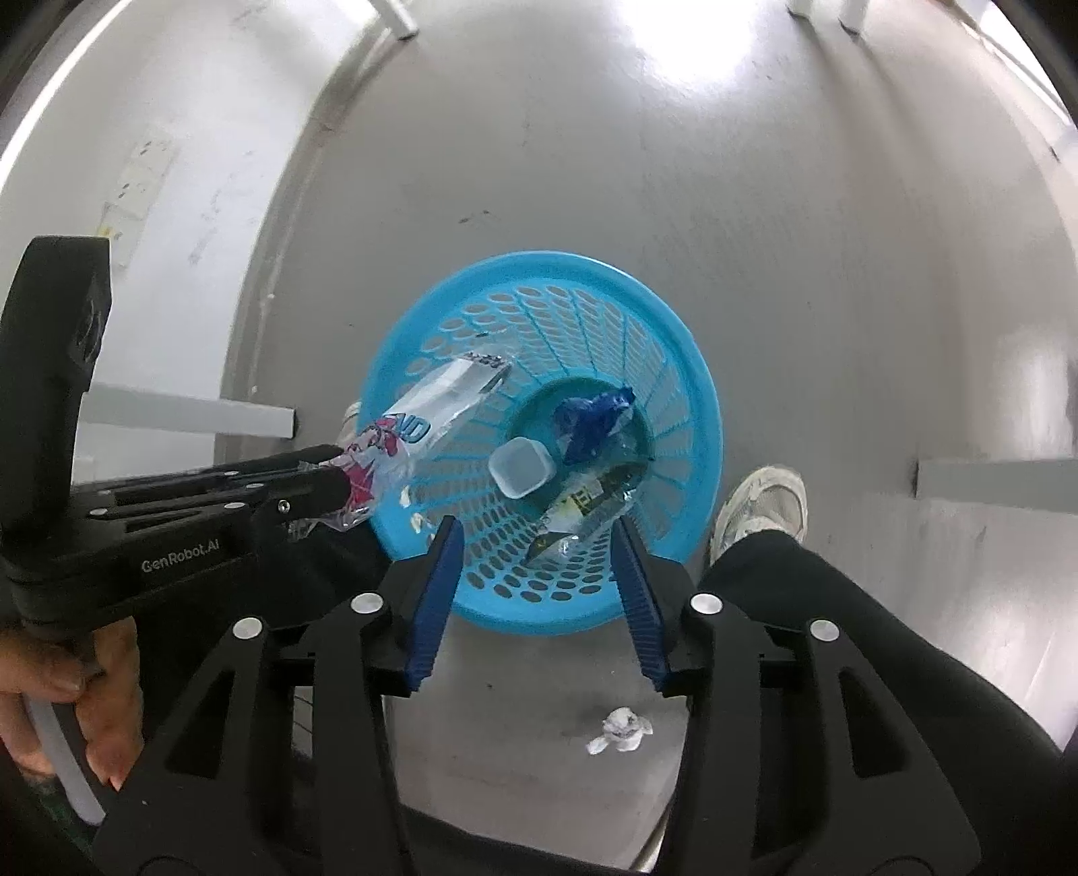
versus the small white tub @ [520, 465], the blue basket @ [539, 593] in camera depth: closer
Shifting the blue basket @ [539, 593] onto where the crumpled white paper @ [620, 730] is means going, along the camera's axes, 0.107 m right, 0.267 m down and 0.128 m forward.
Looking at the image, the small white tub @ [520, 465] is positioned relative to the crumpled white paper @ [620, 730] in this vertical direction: up.
